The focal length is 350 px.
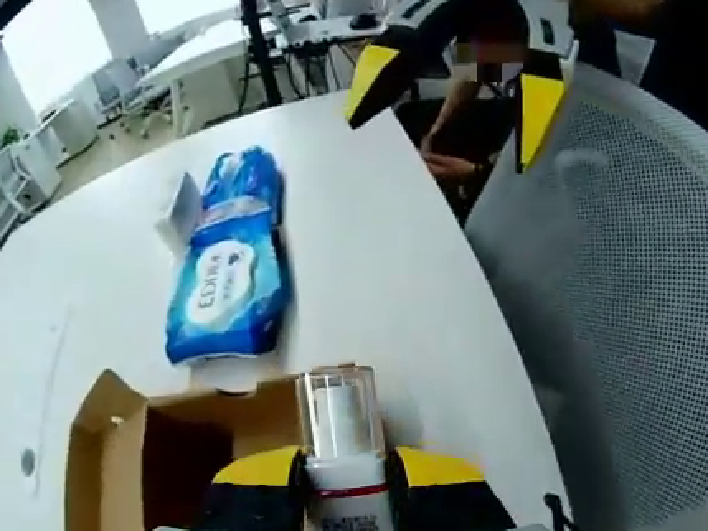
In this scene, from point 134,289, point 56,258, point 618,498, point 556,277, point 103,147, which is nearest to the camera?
point 618,498

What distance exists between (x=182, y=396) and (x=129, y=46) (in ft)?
16.589

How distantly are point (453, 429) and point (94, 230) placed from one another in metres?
0.676

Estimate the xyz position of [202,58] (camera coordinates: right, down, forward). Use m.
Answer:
(-0.873, -1.235, 1.645)

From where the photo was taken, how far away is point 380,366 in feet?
0.948

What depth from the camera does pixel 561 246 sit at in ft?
0.885

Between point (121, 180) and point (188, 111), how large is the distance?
2.407 m

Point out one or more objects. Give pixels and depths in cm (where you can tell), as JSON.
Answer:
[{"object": "grey mesh chair", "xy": [685, 317]}, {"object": "white table", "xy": [373, 218], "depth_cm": 41.0}, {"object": "small white box", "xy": [180, 213], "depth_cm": 40.8}, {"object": "clear cap", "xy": [340, 408]}]

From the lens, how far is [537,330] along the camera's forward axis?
11.48 inches

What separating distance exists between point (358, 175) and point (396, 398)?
30.8 cm

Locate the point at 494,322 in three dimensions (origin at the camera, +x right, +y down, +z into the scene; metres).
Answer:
(0.129, 0.050, 0.299)

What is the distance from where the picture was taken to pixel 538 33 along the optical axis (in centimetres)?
12.6

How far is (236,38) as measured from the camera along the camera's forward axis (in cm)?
170.3

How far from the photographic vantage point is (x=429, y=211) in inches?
15.84

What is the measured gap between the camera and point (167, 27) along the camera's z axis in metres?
3.223

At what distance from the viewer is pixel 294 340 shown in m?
0.319

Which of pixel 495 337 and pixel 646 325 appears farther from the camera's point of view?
pixel 495 337

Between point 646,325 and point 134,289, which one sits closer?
point 646,325
